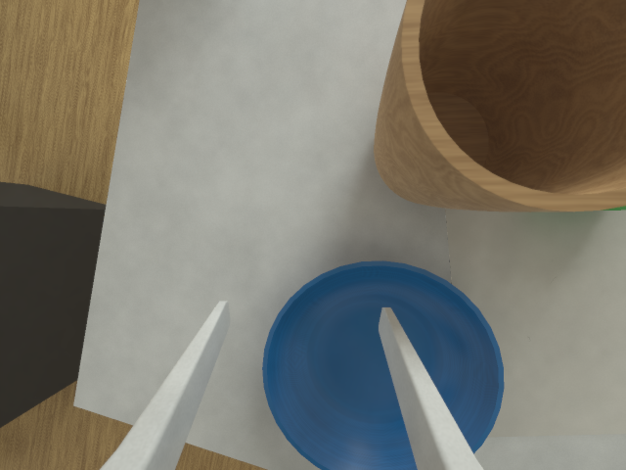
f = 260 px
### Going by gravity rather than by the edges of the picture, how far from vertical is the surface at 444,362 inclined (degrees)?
66

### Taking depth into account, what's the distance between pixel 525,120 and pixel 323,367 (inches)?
7.7

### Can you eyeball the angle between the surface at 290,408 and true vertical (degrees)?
43

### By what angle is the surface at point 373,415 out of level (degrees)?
17

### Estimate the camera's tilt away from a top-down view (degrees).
7

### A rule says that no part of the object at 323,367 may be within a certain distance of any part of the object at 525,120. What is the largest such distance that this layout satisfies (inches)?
1.4

